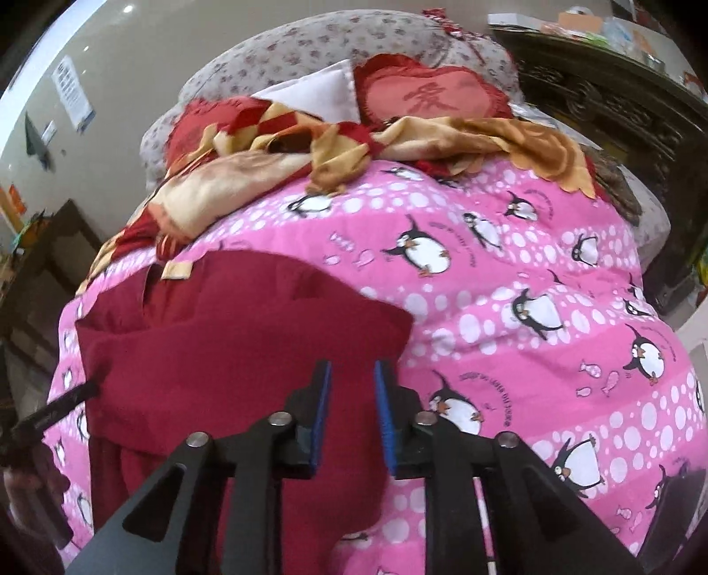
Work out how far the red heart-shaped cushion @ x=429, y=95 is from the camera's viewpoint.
524 mm
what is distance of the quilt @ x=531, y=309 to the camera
178 mm
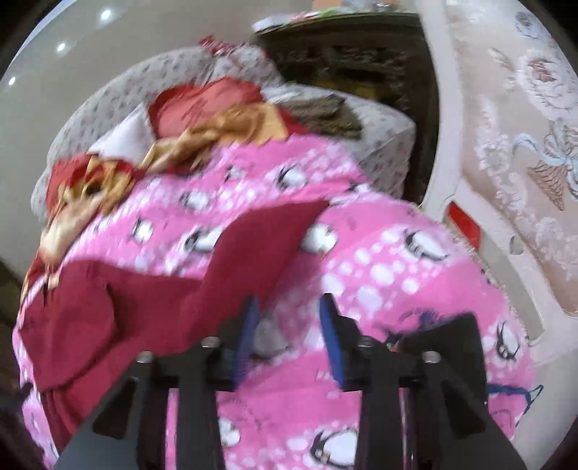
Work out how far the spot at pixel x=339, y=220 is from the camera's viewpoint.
222 mm
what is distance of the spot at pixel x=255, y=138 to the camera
356 mm
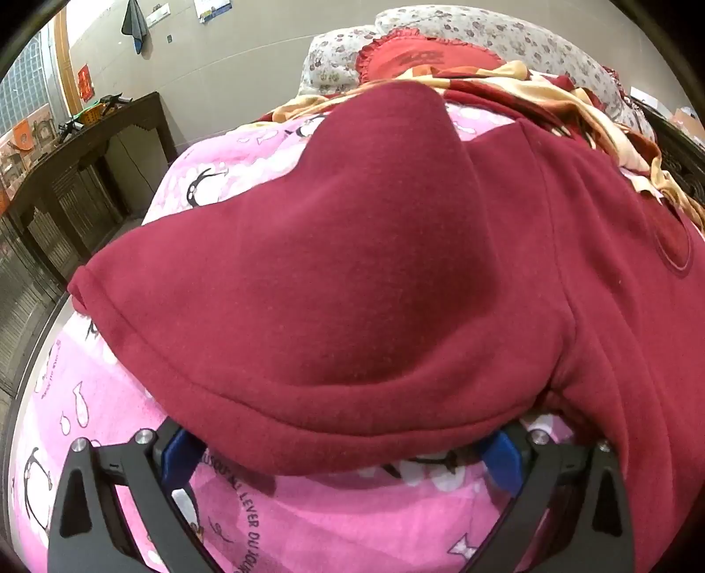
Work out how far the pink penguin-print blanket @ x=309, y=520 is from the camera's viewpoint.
72 mm
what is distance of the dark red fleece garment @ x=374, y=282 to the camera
70 mm
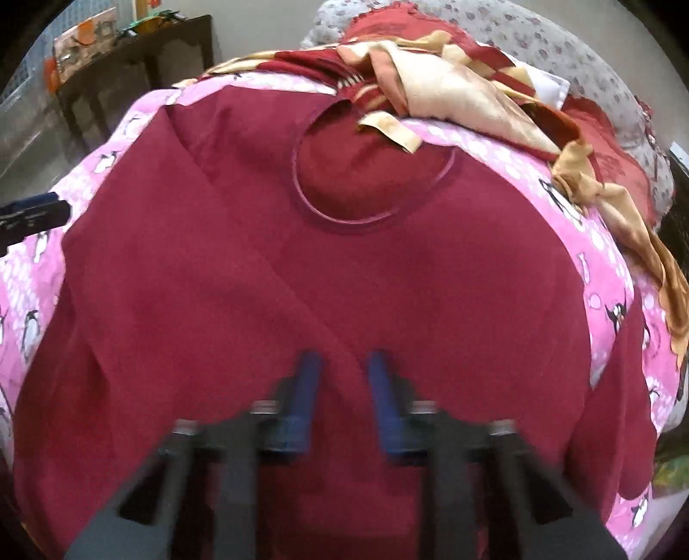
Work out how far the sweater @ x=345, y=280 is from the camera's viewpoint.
132 mm
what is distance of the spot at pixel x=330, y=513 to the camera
90 mm
